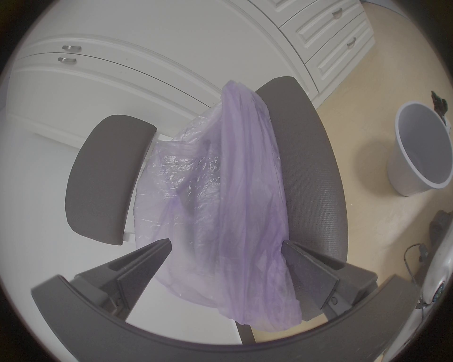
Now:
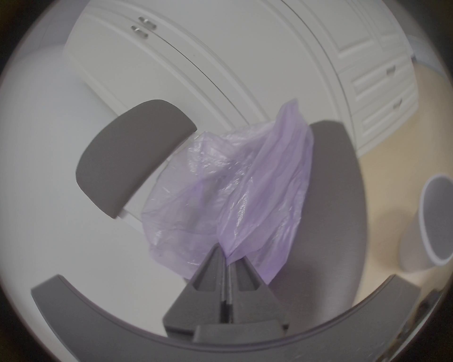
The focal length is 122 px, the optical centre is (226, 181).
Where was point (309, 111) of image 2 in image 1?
[261, 72]
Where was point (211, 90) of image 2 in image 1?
[156, 86]
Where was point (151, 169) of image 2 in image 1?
[131, 185]
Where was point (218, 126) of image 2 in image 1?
[176, 117]
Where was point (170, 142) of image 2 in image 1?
[137, 152]
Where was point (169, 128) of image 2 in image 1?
[131, 140]
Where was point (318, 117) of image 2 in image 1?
[272, 74]
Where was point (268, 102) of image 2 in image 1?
[217, 76]
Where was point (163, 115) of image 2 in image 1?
[120, 130]
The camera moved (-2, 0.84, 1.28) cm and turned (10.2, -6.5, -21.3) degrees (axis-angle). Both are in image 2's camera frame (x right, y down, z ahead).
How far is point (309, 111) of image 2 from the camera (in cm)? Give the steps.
In image 1: (261, 72)
Lens distortion: too large to triangulate
Depth ≈ 36.6 cm
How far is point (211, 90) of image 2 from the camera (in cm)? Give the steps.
In image 1: (156, 86)
Lens distortion: too large to triangulate
Depth ≈ 36.4 cm
